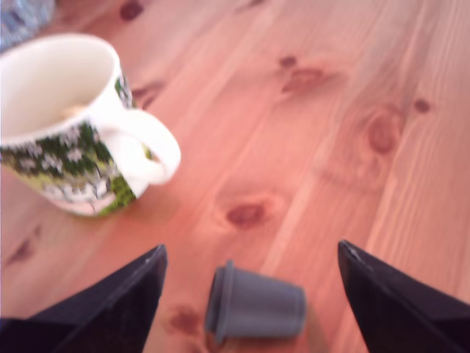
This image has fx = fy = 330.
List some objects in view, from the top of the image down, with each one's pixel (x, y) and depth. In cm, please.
clear plastic bottle: [20, 20], 32.4 cm
white floral mug: [73, 129], 14.9 cm
gray plastic cup: [242, 304], 14.8 cm

